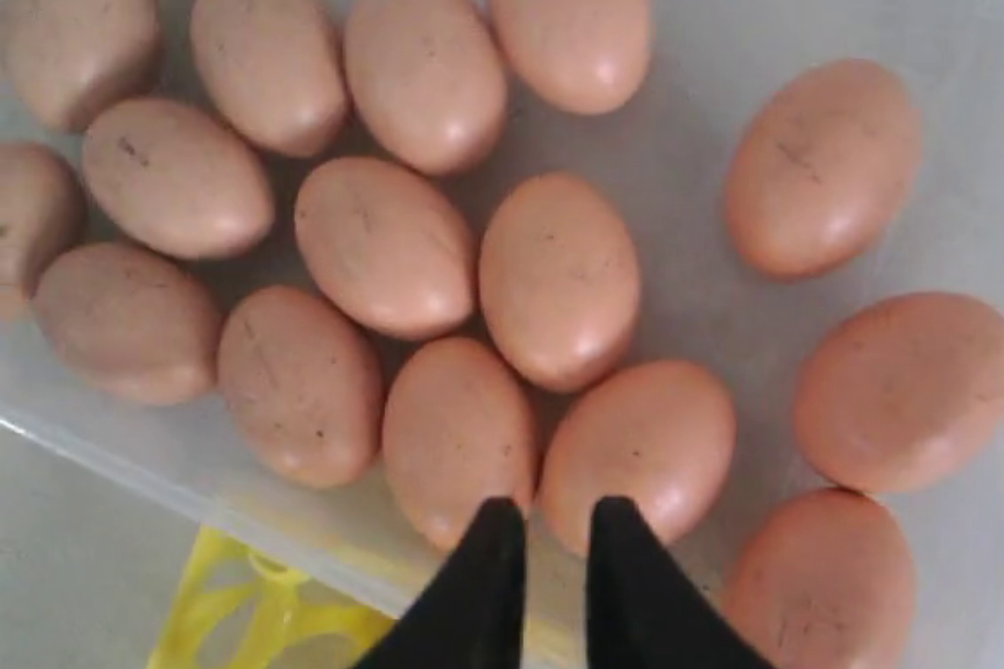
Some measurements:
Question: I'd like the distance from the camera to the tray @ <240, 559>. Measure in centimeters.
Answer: 24.0 centimeters

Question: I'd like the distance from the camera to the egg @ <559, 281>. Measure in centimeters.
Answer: 20.9 centimeters

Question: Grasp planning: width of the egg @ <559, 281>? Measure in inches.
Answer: 1.6 inches

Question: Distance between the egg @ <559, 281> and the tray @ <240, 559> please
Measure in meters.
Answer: 0.119 meters

